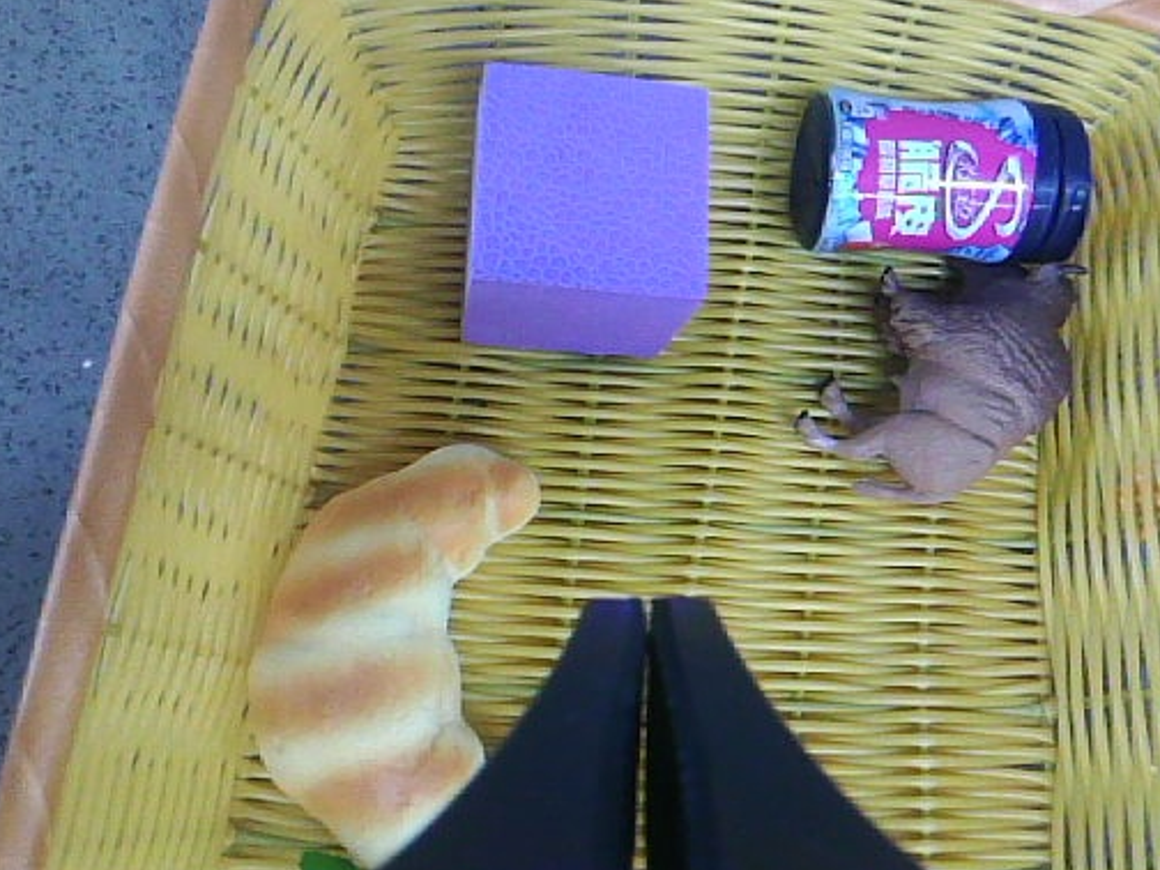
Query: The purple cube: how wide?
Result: 6.0 cm
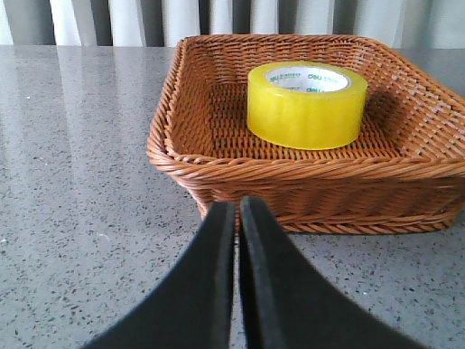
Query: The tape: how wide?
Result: 10.6 cm
